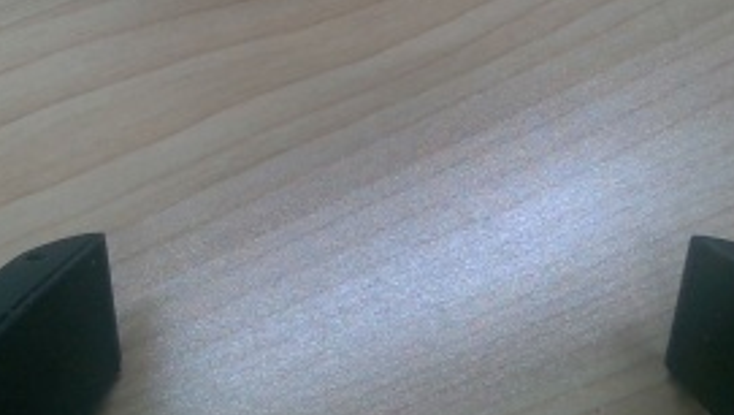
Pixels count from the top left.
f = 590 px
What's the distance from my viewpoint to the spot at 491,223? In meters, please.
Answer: 0.142 m
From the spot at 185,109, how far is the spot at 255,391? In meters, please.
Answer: 0.077 m
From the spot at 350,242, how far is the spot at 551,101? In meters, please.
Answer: 0.068 m
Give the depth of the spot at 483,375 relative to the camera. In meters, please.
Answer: 0.126 m
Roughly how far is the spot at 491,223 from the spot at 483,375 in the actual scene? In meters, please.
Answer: 0.036 m
